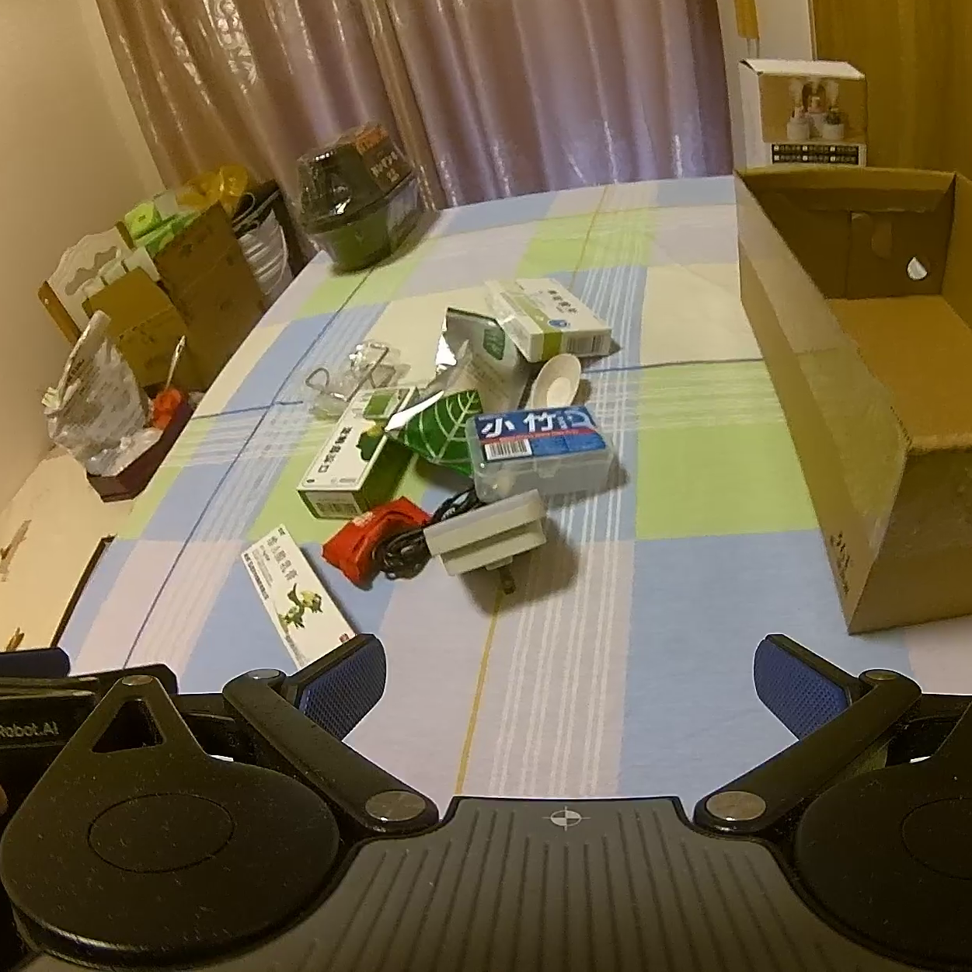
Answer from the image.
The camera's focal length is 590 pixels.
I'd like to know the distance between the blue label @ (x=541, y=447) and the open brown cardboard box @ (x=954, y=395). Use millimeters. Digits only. 309
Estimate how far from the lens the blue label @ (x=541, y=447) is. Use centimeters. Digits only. 34.3
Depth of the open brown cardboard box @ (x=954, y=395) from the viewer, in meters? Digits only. 0.360
